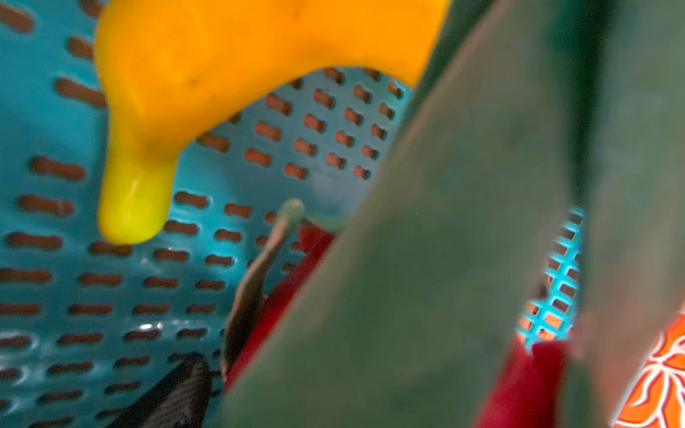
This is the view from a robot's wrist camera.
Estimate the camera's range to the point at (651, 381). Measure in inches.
Estimated at 21.0 in.
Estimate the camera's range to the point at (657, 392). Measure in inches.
Estimated at 20.7 in.
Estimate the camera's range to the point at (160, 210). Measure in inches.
Estimated at 3.5 in.
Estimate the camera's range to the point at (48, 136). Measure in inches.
Estimated at 2.8 in.
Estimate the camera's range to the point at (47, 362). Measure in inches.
Estimated at 3.6 in.
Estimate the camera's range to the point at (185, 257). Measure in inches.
Estimated at 4.0 in.
